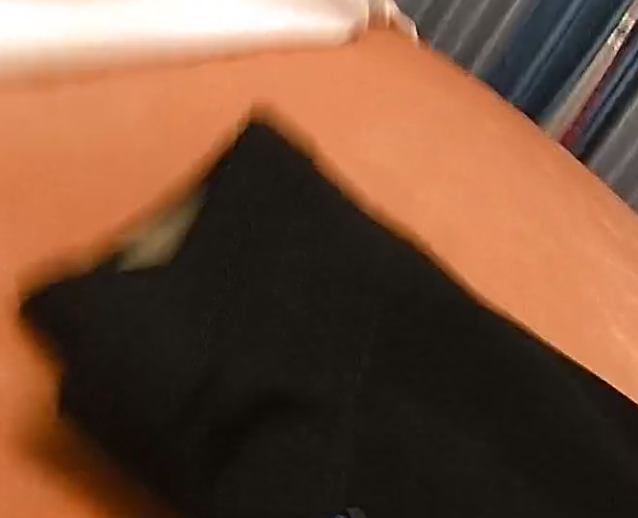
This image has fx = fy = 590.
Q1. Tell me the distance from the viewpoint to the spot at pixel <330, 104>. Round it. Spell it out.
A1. Twenty-one inches

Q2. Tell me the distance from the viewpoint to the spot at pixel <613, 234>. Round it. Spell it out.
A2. Thirty-eight inches

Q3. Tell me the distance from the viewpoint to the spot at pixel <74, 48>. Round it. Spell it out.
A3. Fourteen inches

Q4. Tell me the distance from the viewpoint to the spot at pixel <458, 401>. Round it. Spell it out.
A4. Nine inches

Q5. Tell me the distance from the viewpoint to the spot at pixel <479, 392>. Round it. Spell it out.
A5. Ten inches

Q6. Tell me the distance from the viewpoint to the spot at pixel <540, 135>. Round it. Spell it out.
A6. Fifty-five inches

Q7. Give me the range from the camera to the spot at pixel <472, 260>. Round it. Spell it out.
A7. Sixteen inches

